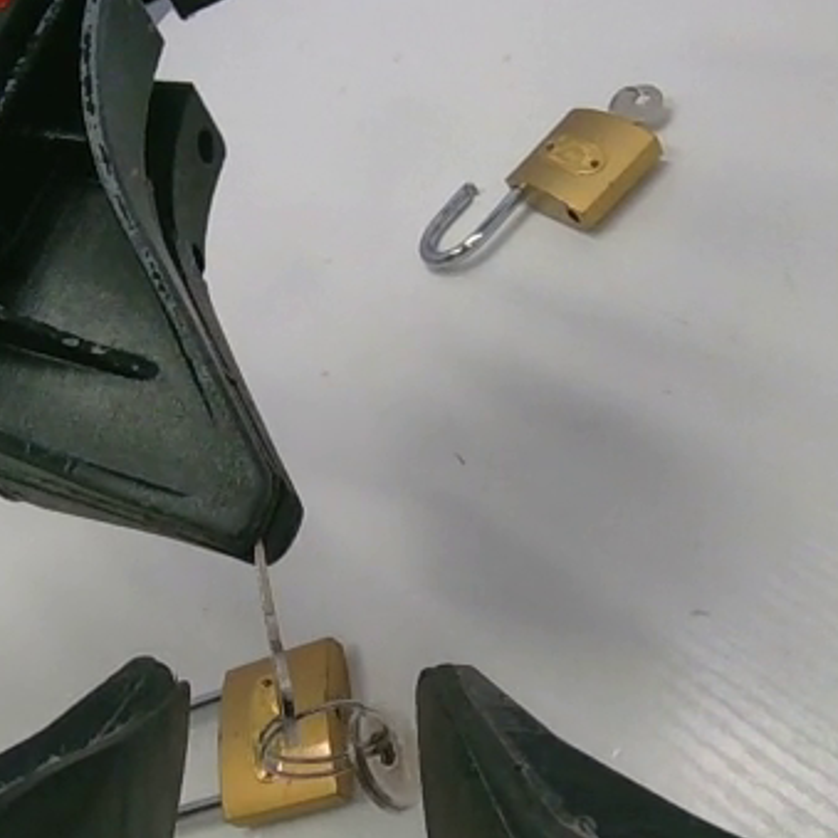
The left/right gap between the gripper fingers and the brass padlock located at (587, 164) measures 0.104 m to the right.
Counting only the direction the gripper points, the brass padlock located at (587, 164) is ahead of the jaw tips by 0.267 m.
